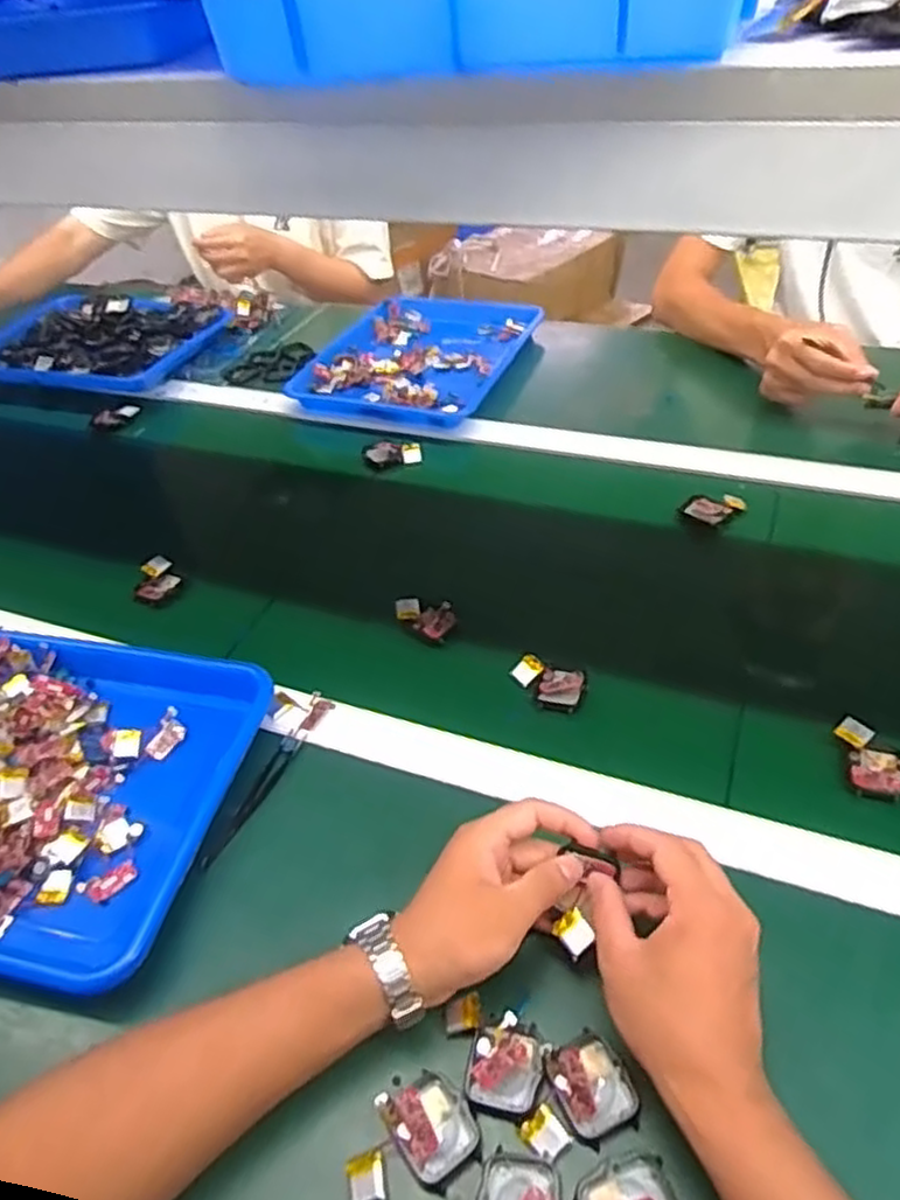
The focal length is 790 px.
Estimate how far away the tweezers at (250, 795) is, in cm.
57.1
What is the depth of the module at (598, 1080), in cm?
41.1
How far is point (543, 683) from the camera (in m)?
0.615
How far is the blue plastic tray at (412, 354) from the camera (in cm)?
105.7
